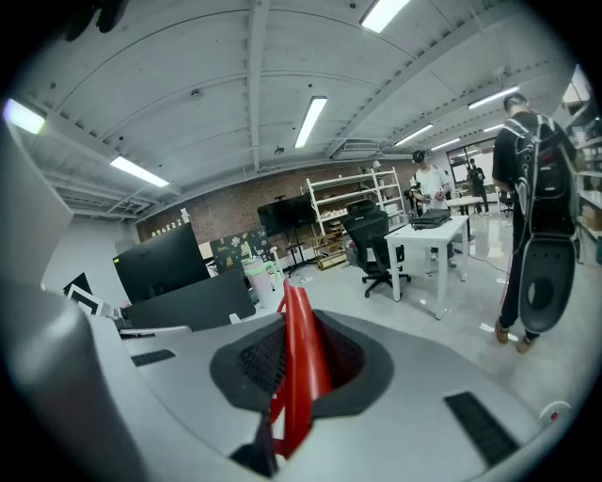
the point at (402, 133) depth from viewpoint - 2.85 metres.
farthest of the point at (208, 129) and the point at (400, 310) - The point at (208, 129).
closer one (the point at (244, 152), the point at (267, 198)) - The point at (244, 152).
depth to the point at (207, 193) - 2.98 metres.
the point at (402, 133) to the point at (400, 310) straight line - 4.45 metres.
